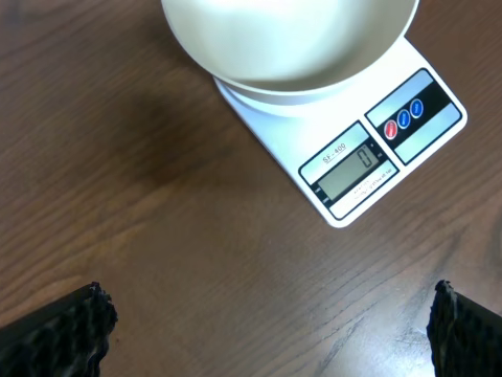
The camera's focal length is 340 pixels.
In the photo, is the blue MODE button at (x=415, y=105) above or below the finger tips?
Above.
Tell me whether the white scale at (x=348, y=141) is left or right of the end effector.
Right.
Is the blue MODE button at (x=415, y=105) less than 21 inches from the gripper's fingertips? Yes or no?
Yes.
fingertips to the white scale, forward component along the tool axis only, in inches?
8.0 inches.
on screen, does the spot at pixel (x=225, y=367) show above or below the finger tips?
Below.
